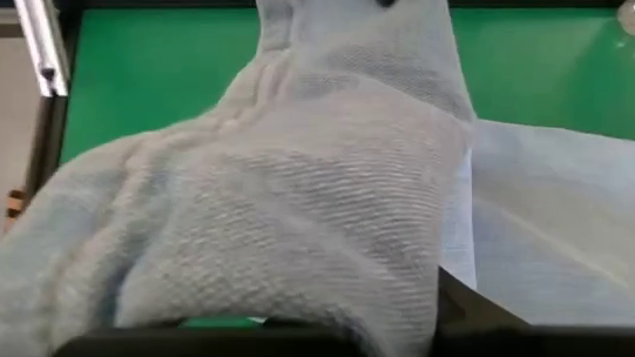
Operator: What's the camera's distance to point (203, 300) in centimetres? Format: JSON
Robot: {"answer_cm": 6.5}
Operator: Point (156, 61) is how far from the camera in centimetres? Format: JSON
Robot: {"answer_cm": 36.9}
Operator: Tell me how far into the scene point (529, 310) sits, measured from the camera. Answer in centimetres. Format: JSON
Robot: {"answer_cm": 26.0}
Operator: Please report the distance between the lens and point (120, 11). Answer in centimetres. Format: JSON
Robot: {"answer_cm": 39.7}
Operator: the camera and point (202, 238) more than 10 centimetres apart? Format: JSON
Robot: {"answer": false}
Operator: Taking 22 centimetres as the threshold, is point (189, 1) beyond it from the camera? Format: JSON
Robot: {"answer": true}
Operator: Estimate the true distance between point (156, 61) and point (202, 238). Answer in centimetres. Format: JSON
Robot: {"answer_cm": 34.8}
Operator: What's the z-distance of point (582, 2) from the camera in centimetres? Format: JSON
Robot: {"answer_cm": 47.6}
